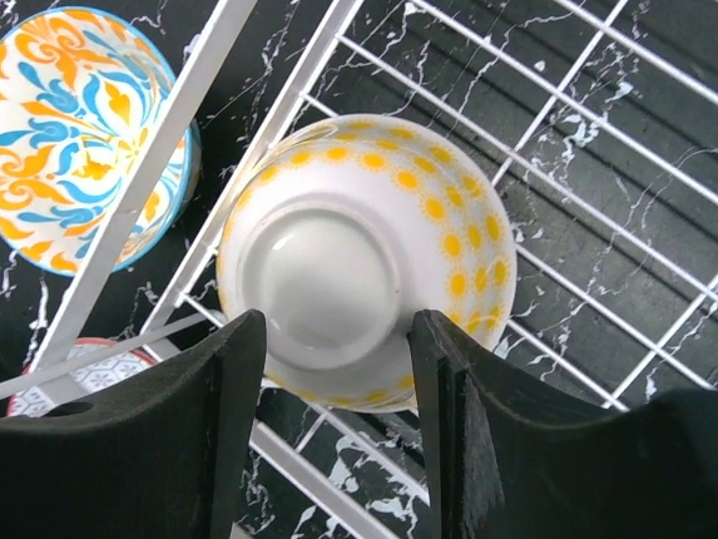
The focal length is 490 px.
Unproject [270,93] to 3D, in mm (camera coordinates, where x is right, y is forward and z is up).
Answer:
(-46, 253, 91)

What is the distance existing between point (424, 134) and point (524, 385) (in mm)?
120

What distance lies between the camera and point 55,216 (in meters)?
0.256

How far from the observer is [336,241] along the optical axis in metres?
0.151

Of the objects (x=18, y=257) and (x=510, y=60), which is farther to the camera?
(x=18, y=257)

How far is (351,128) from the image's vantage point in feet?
0.575

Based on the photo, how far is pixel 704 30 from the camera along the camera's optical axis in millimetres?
200

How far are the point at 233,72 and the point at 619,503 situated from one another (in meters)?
0.262

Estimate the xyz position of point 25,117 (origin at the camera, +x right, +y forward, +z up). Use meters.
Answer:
(-0.169, 0.249, 0.077)

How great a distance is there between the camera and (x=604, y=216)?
218 millimetres

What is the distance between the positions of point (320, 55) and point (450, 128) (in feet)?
0.236

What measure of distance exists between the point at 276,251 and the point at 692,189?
0.180 metres

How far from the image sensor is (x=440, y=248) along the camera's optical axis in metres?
0.152

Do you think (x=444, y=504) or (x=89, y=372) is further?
(x=89, y=372)

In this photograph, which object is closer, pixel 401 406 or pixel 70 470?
pixel 70 470

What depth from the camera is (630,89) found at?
0.210 meters

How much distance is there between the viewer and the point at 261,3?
24.8cm

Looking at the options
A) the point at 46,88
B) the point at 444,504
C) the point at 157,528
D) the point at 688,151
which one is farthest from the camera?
the point at 46,88

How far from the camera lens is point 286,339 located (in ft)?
0.519

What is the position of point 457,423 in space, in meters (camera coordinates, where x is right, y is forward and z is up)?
(0.019, 0.093, -0.029)

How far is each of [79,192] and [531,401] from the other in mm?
271

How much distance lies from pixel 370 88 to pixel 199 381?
0.188 m

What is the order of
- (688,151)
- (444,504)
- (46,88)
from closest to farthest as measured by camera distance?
(444,504), (688,151), (46,88)
